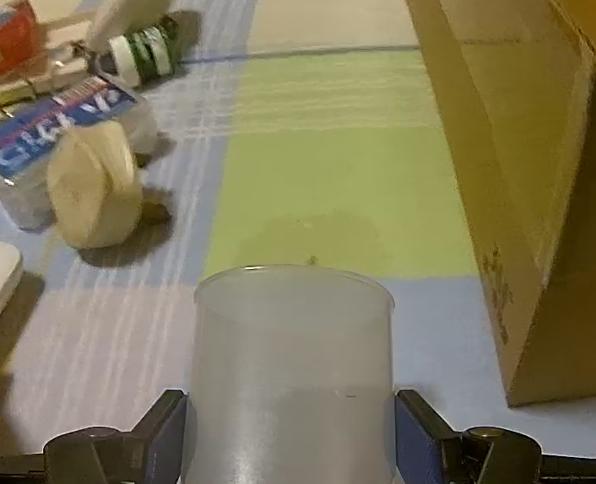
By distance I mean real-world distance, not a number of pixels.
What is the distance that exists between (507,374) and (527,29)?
0.11 metres

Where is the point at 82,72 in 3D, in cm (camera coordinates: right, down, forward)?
(-13.1, -10.4, 36.1)

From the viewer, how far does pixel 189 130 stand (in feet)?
1.05

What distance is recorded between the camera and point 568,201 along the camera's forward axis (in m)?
0.13

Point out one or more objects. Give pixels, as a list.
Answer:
- clear plastic cup [289,421]

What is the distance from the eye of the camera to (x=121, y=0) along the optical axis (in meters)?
0.34

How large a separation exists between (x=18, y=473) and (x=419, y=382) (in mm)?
150

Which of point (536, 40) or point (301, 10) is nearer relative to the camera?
point (536, 40)

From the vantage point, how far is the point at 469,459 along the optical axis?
98 millimetres

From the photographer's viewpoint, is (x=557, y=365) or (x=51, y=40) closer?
(x=557, y=365)

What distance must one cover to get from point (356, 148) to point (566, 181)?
17.4 cm

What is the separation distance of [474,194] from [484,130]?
0.04 meters

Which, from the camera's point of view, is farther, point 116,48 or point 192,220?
point 116,48

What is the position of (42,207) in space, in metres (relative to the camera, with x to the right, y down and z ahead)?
(-0.119, -0.016, 0.277)

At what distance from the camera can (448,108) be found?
273mm

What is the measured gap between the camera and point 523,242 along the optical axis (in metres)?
0.17

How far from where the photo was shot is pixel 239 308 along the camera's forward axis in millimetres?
137

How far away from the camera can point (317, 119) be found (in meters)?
0.31
